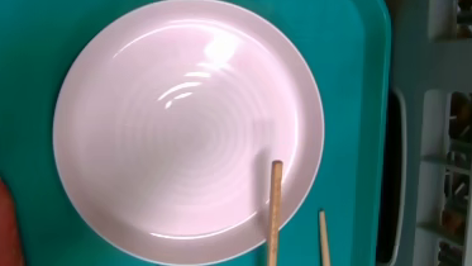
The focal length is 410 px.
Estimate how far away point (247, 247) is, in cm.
31.0
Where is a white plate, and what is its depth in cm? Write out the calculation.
Pixel: (191, 104)
Edges: (53, 132), (323, 132)
Apparent size = 323 - 53 = 270 px
True size ≈ 18.6 cm
Distance from the camera = focal length × true size / apparent size = 410 × 18.6 / 270 = 28.2 cm
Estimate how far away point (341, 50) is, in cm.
32.5
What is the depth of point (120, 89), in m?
0.278
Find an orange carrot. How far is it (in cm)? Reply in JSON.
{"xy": [5, 256], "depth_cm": 26.4}
